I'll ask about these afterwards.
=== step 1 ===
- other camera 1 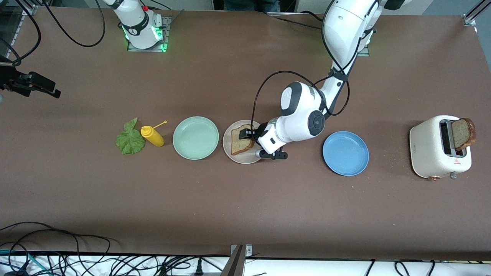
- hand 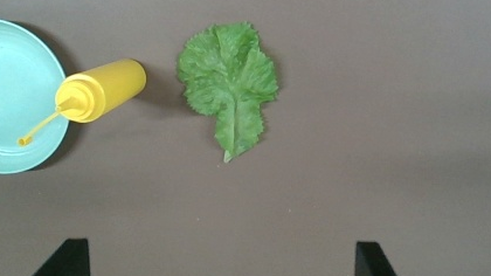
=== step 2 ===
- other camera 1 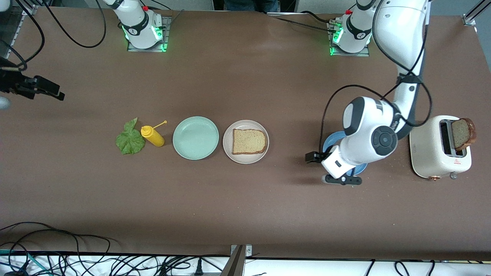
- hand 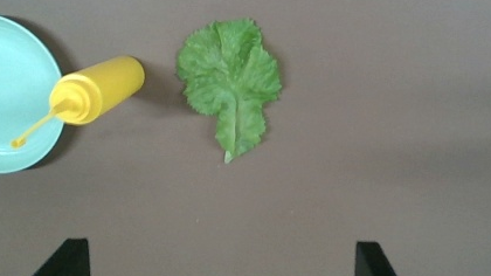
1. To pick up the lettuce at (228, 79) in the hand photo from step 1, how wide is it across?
Around 11.2 centimeters.
